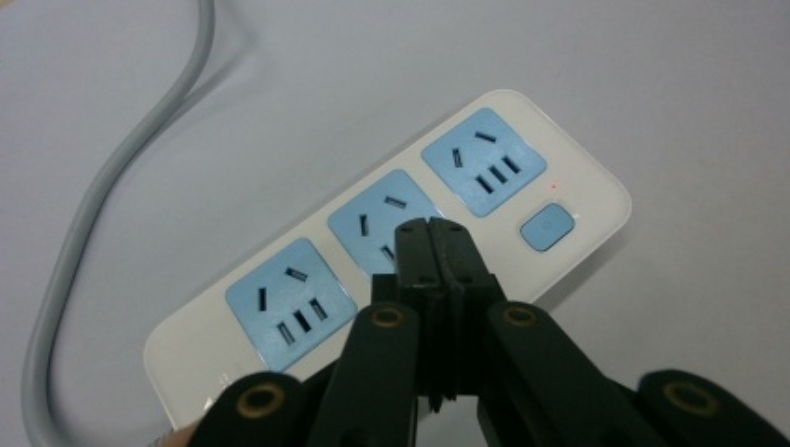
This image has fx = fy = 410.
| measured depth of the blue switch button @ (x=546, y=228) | 5 inches |
